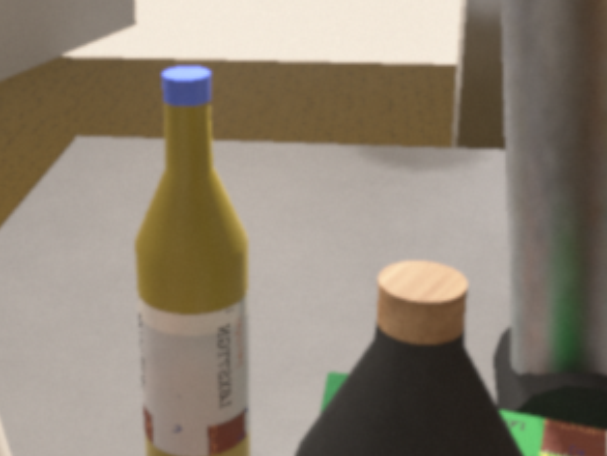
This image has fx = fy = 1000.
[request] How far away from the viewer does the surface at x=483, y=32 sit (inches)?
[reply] 73.7
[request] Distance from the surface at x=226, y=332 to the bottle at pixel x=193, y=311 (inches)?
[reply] 1.2
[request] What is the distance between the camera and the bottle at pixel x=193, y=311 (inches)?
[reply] 25.6
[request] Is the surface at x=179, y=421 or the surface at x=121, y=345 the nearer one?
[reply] surface at x=179, y=421
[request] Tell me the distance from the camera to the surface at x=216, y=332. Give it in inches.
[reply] 26.1
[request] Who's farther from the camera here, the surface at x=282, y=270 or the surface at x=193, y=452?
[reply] surface at x=282, y=270
